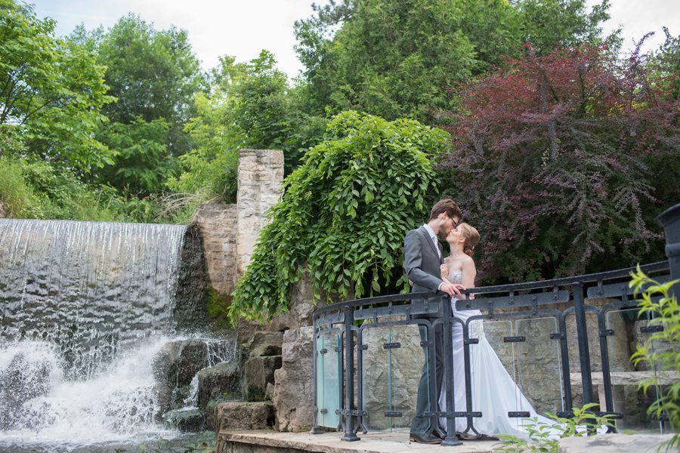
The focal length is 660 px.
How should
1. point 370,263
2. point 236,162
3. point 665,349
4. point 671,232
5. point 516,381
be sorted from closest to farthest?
point 671,232
point 665,349
point 516,381
point 370,263
point 236,162

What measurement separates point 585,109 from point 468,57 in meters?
7.75

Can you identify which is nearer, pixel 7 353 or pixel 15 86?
pixel 7 353

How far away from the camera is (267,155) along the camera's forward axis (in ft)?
39.2

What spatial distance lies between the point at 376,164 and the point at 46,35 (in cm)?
1609

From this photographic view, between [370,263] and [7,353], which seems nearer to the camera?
[370,263]

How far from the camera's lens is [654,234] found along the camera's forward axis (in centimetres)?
648

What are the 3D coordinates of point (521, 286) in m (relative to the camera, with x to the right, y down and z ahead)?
(1.11, 0.37, 4.02)

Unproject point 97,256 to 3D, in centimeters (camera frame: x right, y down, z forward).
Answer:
(-469, 58, 1273)

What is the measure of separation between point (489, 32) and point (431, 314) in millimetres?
13286

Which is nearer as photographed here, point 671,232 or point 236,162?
point 671,232

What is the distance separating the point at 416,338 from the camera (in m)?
4.89

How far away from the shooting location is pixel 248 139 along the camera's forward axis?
1452 cm

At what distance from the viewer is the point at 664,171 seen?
704 cm

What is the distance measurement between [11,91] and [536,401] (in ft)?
64.8

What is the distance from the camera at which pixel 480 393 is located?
4.48 metres

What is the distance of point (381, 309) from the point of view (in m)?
4.77

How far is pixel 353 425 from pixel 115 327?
27.2ft

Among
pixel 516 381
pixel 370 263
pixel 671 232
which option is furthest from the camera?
pixel 370 263

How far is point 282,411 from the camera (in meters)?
6.41

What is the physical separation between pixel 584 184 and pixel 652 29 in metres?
2.57

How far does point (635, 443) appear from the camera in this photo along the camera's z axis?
2.81m

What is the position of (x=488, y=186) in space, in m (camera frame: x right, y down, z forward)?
(1.66, -0.45, 7.38)
